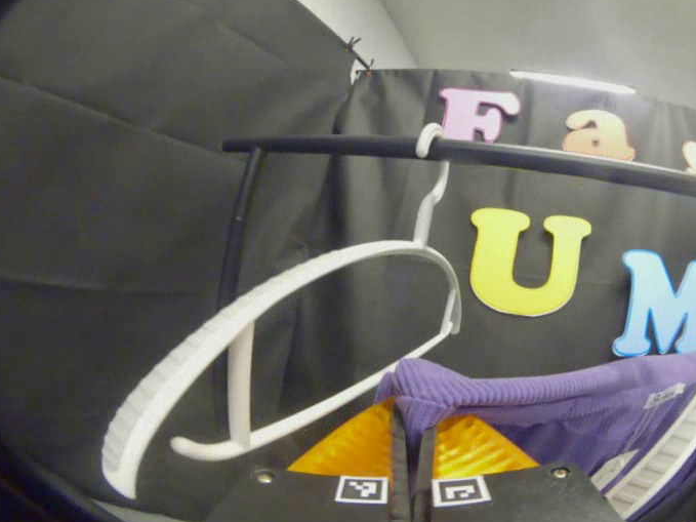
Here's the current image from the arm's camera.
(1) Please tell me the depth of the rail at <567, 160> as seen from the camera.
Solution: around 0.162 metres
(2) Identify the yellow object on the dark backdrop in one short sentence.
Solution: It is a decorative letter U.
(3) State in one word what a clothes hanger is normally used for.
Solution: Hanging
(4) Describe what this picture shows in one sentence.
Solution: A gripper with orange fingers holds a purple ribbed garment near a white hanger on a black rail, with colourful letters on a dark backdrop behind.
